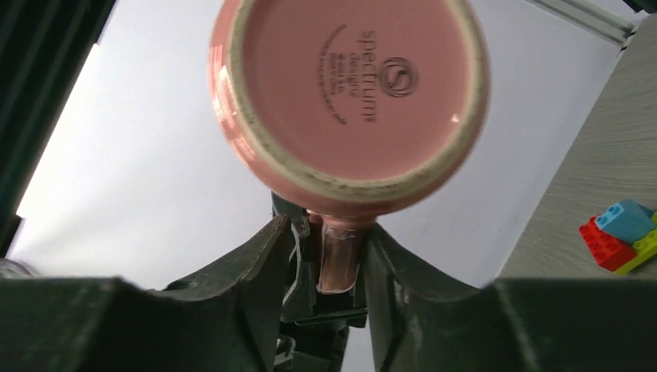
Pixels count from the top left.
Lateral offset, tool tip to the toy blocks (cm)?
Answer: 32.7 cm right
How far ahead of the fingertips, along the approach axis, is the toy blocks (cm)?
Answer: around 11.0 cm
